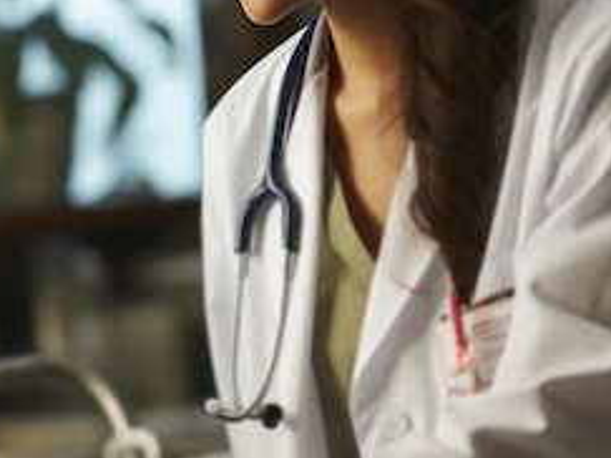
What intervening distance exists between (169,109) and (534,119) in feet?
9.04

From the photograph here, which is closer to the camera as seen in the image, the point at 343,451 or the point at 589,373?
the point at 589,373

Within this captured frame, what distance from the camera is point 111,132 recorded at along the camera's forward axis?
4.05m

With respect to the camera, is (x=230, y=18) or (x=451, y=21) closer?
(x=451, y=21)

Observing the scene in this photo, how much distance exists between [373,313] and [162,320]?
2.30 metres

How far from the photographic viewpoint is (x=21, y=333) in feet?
13.4

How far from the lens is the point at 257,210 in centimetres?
189

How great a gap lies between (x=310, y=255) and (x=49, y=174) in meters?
2.16

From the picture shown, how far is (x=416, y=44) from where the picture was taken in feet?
5.77

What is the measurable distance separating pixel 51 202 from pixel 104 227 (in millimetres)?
285

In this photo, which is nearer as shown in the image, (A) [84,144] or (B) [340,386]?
(B) [340,386]

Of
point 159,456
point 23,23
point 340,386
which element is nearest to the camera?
point 340,386

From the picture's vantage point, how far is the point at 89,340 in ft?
13.0

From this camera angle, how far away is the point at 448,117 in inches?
67.3

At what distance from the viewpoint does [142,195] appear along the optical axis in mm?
4068

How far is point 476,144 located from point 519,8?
111 millimetres

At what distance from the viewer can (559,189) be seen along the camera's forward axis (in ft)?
5.29

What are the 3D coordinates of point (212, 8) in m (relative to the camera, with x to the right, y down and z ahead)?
(-0.17, -0.41, 4.25)

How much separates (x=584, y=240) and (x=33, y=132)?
96.6 inches

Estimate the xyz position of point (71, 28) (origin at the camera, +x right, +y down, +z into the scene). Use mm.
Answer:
(-410, -352, 3963)

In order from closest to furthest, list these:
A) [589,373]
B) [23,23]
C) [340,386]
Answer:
[589,373] → [340,386] → [23,23]

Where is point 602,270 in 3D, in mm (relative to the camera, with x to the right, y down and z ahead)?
(200, 28, 1557)

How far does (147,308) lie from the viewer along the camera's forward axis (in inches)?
159
